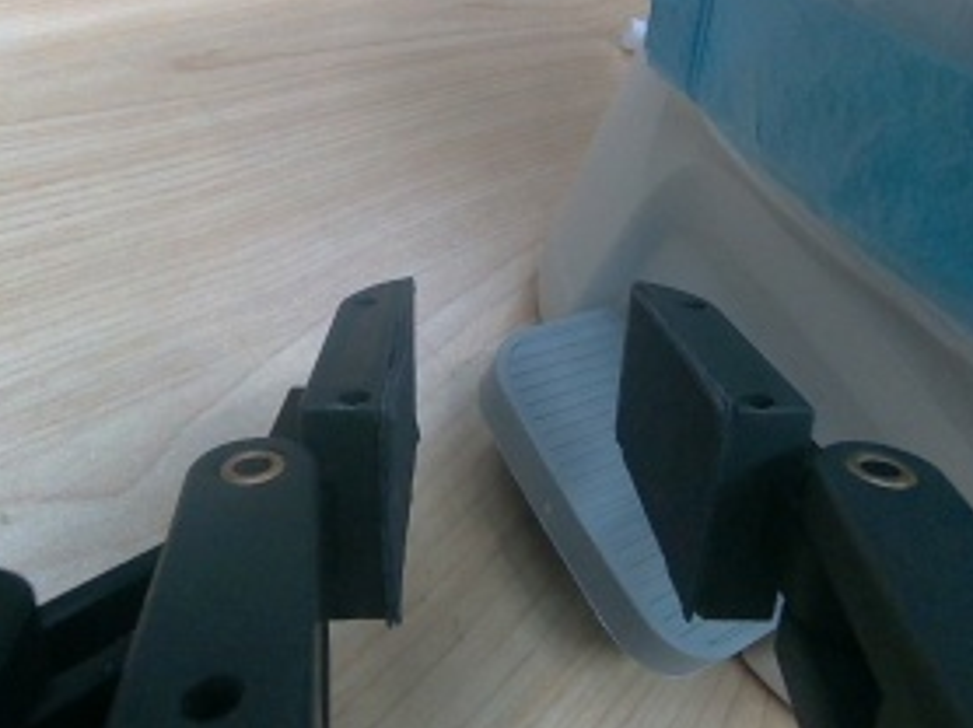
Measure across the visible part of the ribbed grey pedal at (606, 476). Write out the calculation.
Physical size ≈ 6.5 cm
Edges: (532, 328), (702, 665)
Apparent size = √((702 − 532)² + (665 − 328)²) = 377 px
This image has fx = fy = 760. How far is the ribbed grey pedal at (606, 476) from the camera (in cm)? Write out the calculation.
Depth = focal length × physical size / apparent size = 760 × 6.5 / 377 = 13.1 cm
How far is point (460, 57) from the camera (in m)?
0.258
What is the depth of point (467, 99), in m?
0.244
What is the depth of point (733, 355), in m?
0.083
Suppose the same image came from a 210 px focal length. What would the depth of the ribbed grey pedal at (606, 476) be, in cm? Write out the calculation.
Depth = focal length × physical size / apparent size = 210 × 6.5 / 377 = 3.6 cm
